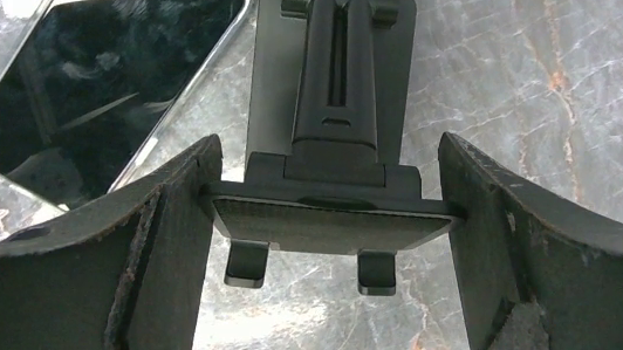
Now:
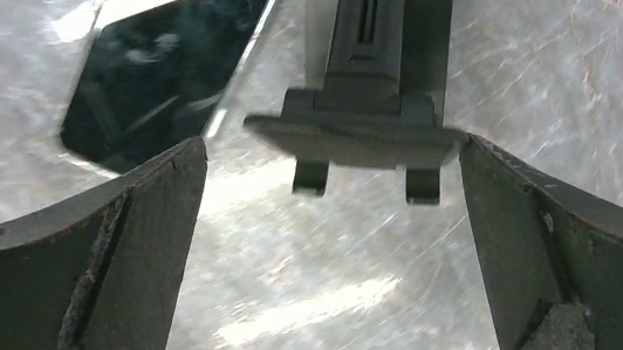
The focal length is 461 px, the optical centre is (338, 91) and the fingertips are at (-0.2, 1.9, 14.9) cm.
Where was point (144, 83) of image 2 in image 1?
[76, 97]
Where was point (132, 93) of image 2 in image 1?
[62, 105]
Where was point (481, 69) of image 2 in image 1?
[425, 135]
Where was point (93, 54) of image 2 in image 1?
[21, 58]
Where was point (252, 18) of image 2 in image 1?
[202, 51]
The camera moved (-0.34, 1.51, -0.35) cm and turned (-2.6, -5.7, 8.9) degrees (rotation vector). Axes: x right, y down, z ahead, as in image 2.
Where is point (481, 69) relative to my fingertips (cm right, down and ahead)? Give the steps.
Match in image 1: (425, 135)
Lens distortion: small
Corrected for the turn = (425, 135) rotated by (2.6, 5.7, -8.9) degrees = (477, 97)
Parallax in y = 97 - 69 = 28 px
Pixels from centre = 97 - 91 = 6 px
Depth = (focal length × move down - pixels from centre × move ahead) / parallax = (461 × 1.51 - 6 × (-0.35)) / 28 = (696.11 - (-2.1)) / 28 = 698.21 / 28 = 24.9 cm
Right of the camera = (x - centre x) × depth / focal length = (481 - 338) × 24.9 / 461 = 7.7 cm
Down from the camera = (y - centre y) × depth / focal length = (69 - 91) × 24.9 / 461 = -1.2 cm
From the fingertips = (right, down, depth) - fingertips = (7.7, -1.2, 24.9) - (-0.2, 1.9, 14.9) = (7.9, -3.1, 10.0) cm
Between the fingers? no
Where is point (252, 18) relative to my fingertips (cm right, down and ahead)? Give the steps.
Match in image 1: (202, 51)
Lens distortion: small
Corrected for the turn = (202, 51) rotated by (2.6, 5.7, -8.9) degrees = (244, 49)
Parallax in y = 49 - 18 = 31 px
Pixels from centre = 49 - 91 = -42 px
Depth = (focal length × move down - pixels from centre × move ahead) / parallax = (461 × 1.51 - (-42) × (-0.35)) / 31 = (696.11 - 14.7) / 31 = 681.41 / 31 = 22.0 cm
Right of the camera = (x - centre x) × depth / focal length = (252 - 338) × 22.0 / 461 = -4.1 cm
Down from the camera = (y - centre y) × depth / focal length = (18 - 91) × 22.0 / 461 = -3.5 cm
From the fingertips = (right, down, depth) - fingertips = (-4.1, -3.5, 22.0) - (-0.2, 1.9, 14.9) = (-3.9, -5.4, 7.1) cm
Between the fingers? no
